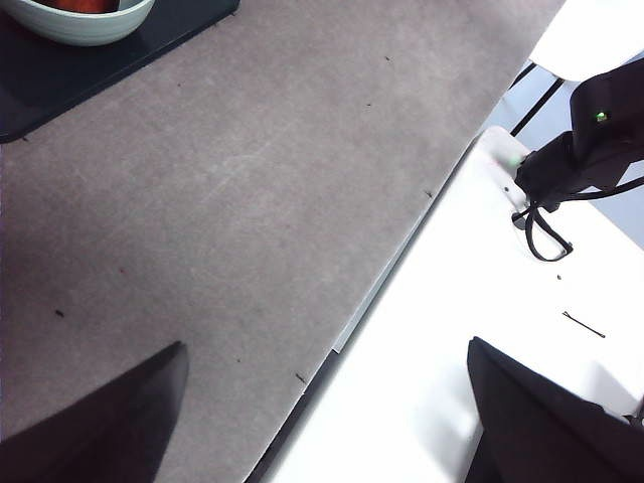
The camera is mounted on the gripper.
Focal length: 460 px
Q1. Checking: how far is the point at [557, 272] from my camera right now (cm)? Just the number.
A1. 47.3

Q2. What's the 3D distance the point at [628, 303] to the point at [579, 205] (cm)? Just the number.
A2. 11.9

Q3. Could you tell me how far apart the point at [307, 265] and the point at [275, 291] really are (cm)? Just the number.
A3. 3.5

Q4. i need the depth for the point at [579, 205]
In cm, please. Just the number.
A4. 52.8

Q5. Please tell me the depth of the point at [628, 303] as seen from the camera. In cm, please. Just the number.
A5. 50.1

